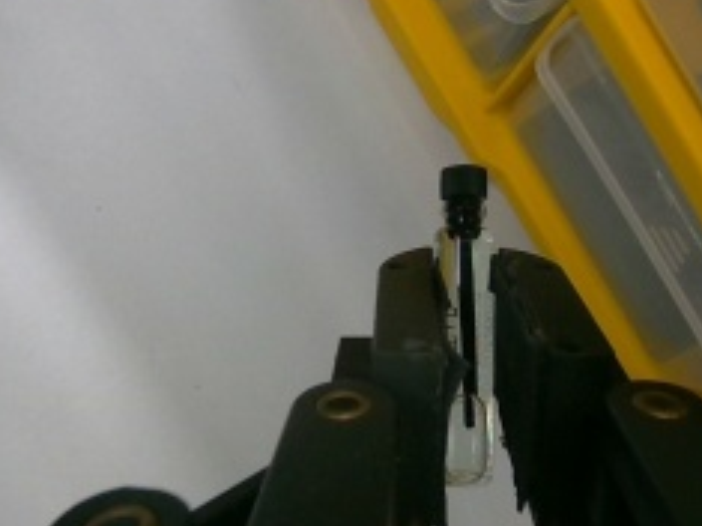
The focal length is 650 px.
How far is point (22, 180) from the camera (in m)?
0.230
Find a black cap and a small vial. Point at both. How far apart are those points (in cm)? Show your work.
Black cap: at (461, 180), depth: about 8.7 cm
Small vial: at (461, 240), depth: about 8.9 cm
Difference across the image: about 0.8 cm
Depth difference = 8.9 - 8.7 = 0.2 cm
Straight-line distance = sqrt(difference across the image^2 + depth difference^2) = sqrt(0.8^2 + 0.2^2) = 0.8 cm
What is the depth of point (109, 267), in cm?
23.2
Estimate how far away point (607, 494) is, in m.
0.072
